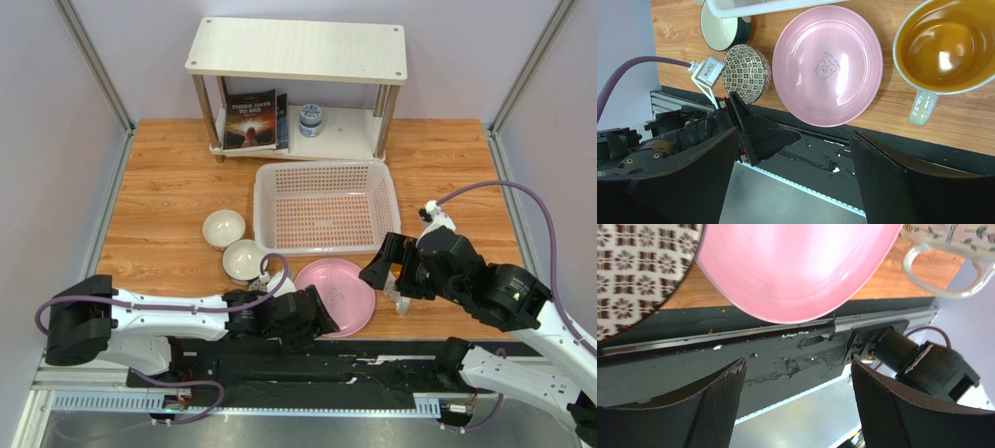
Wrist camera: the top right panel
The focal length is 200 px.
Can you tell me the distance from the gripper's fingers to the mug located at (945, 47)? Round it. 25 cm.
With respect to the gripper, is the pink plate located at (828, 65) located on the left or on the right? Right.
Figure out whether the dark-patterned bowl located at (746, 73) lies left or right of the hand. Left.
